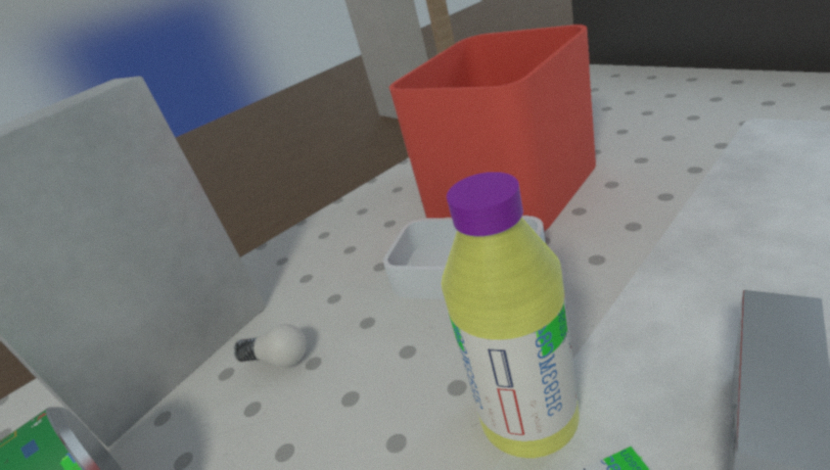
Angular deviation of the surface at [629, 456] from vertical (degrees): 90
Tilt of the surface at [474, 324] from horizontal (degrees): 90
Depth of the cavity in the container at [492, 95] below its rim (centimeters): 12.7
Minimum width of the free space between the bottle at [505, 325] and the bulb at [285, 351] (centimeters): 13.5
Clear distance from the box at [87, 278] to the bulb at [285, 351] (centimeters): 3.7
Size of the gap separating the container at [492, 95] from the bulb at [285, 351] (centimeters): 17.2
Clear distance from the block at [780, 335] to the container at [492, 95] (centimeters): 18.3
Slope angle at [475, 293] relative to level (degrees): 64
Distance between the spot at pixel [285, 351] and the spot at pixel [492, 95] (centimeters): 23.3
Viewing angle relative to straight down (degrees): 58
